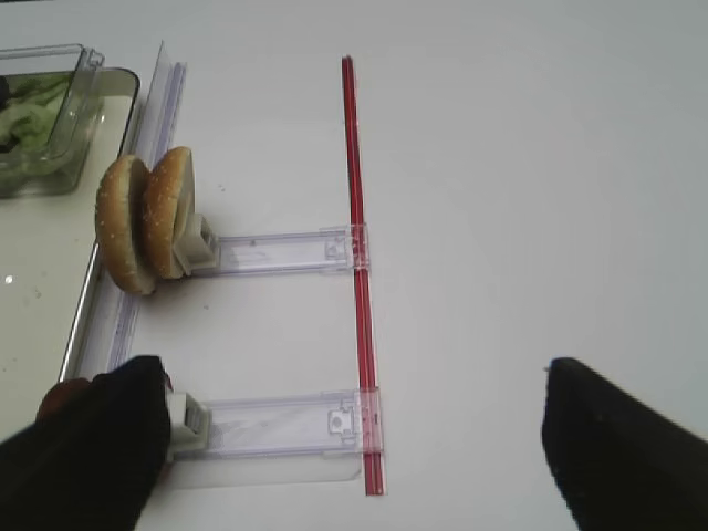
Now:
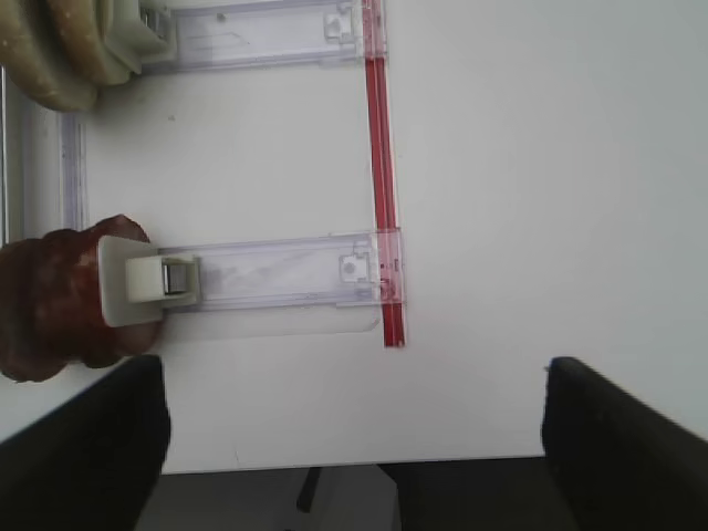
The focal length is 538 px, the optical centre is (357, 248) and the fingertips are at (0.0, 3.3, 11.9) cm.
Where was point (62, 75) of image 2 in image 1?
[139, 264]
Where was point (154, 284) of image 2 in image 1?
[178, 412]
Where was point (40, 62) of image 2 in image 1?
[131, 249]
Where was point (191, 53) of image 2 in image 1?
[228, 264]
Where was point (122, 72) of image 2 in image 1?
[178, 271]
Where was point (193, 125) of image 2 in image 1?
[221, 311]
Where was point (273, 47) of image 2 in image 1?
[288, 261]
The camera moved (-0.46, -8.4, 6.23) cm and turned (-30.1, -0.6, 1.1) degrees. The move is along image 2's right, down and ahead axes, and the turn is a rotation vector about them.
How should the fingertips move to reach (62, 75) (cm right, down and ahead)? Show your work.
Same point in image 1: (139, 264)
Lens distortion: small
Corrected for the turn = (139, 264) rotated by (30.1, 0.6, -1.1) degrees = (114, -37)
Disparity in y = -37 - 75 = -112 px
Pixels from centre = -37 - 248 = -285 px
Depth = (focal length × move down - pixels from centre × move ahead) / disparity = (538 × (-8.4) - (-285) × 6.23) / (-112) = (-4519.2 - (-1775.55)) / (-112) = -2743.65 / (-112) = 24.5 cm
Right of the camera ≈ -13.2 cm
Down from the camera ≈ -7.8 cm
From the fingertips = (right, down, depth) - fingertips = (-13.2, -7.8, 24.5) - (0.0, 3.3, 11.9) = (-13.2, -11.1, 12.6) cm
Between the fingers? no
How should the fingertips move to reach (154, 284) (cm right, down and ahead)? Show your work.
Same point in image 1: (178, 412)
Lens distortion: small
Corrected for the turn = (178, 412) rotated by (30.1, 0.6, -1.1) degrees = (188, 126)
Disparity in y = 126 - 284 = -158 px
Pixels from centre = 126 - 248 = -122 px
Depth = (focal length × move down - pixels from centre × move ahead) / disparity = (538 × (-8.4) - (-122) × 6.23) / (-158) = (-4519.2 - (-760.06)) / (-158) = -3759.14 / (-158) = 23.8 cm
Right of the camera = (x - centre x) × depth / focal length = (154 - 357) × 23.8 / 538 = -9.0 cm
Down from the camera = (y - centre y) × depth / focal length = (284 - 248) × 23.8 / 538 = 1.6 cm
From the fingertips = (right, down, depth) - fingertips = (-9.0, 1.6, 23.8) - (0.0, 3.3, 11.9) = (-9.0, -1.7, 11.9) cm
Between the fingers? no
